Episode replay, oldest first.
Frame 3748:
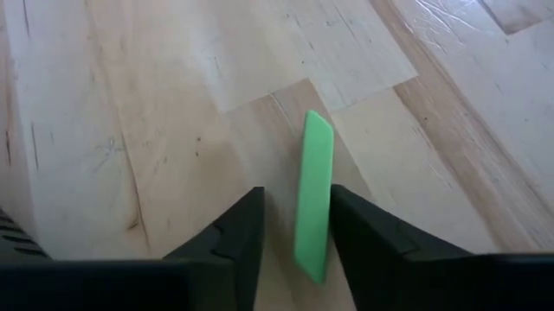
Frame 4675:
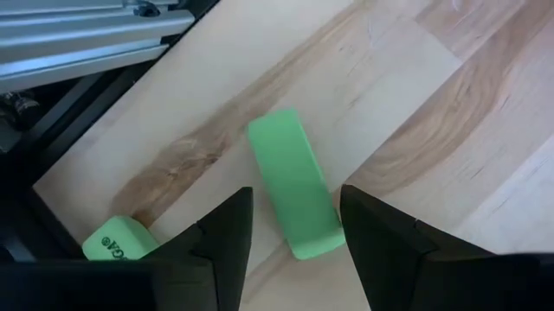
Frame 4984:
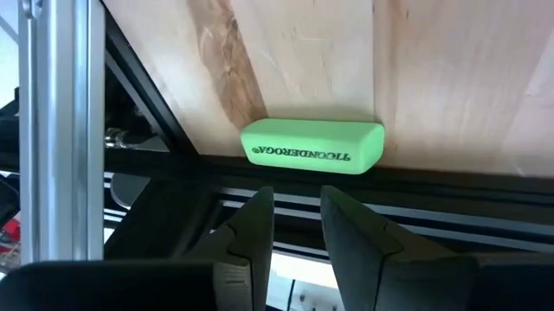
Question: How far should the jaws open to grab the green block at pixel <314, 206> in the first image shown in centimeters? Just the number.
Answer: 1.1

